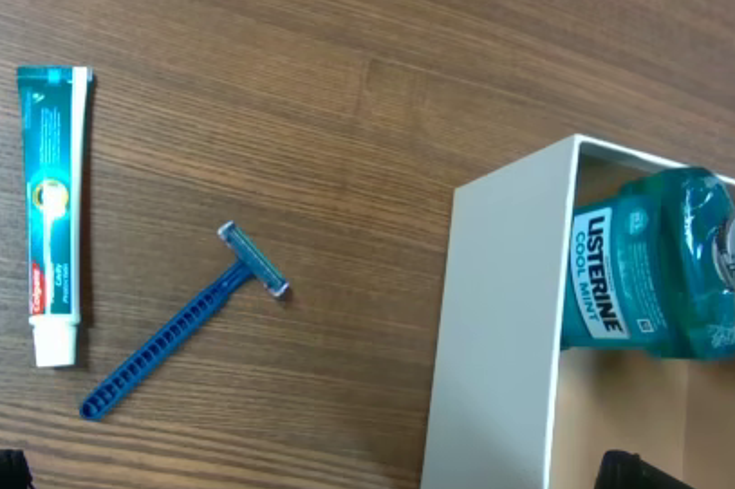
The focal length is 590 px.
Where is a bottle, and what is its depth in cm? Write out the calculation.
Location: (678, 258)
Edge pixels: (714, 357), (729, 196)
Span in pixels = √((729 − 714)² + (357 − 196)²) = 162 px
Physical span ≈ 6.1 cm
Depth = focal length × physical span ÷ span in pixels = 590 × 6.1 ÷ 162 = 22.2 cm
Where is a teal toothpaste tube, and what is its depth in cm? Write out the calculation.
Location: (51, 83)
Edge pixels: (54, 67), (54, 365)
Span in pixels = 365 − 67 = 298 px
Physical span ≈ 14.1 cm
Depth = focal length × physical span ÷ span in pixels = 590 × 14.1 ÷ 298 = 27.9 cm
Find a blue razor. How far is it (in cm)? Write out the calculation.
Location: (251, 267)
Edge pixels: (93, 419), (259, 253)
Span in pixels = √((259 − 93)² + (419 − 253)²) = 235 px
Physical span ≈ 10.9 cm
Depth = focal length × physical span ÷ span in pixels = 590 × 10.9 ÷ 235 = 27.4 cm
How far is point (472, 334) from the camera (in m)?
0.292
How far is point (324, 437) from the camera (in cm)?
30.4
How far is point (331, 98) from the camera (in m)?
0.327
